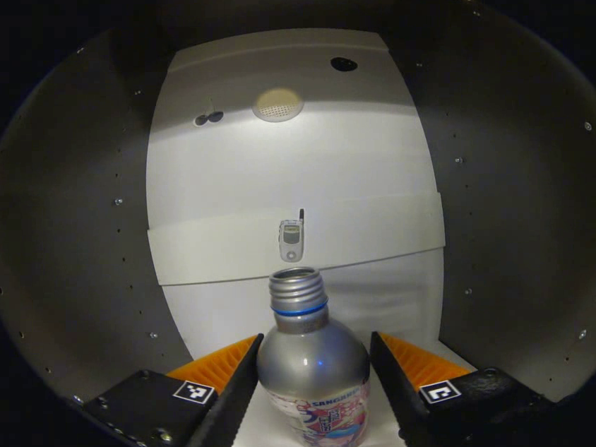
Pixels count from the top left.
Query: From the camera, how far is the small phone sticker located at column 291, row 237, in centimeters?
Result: about 22.0 cm
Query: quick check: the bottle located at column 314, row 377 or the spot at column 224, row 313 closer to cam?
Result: the bottle located at column 314, row 377
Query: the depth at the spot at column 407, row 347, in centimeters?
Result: about 10.2 cm
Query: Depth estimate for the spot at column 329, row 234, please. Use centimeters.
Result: about 22.0 cm
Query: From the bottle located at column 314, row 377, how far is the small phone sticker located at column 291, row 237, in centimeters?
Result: about 15.3 cm
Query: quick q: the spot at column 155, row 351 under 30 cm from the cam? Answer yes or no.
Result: yes
